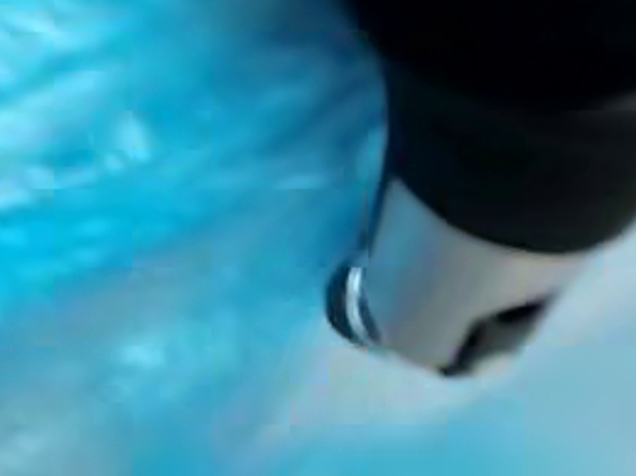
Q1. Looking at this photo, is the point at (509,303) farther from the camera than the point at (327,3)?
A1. No

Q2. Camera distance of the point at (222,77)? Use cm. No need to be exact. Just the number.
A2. 9

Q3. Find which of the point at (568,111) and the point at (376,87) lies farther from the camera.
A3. point at (376,87)

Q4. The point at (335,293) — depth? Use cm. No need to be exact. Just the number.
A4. 9

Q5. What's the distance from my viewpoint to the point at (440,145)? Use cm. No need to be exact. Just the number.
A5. 6

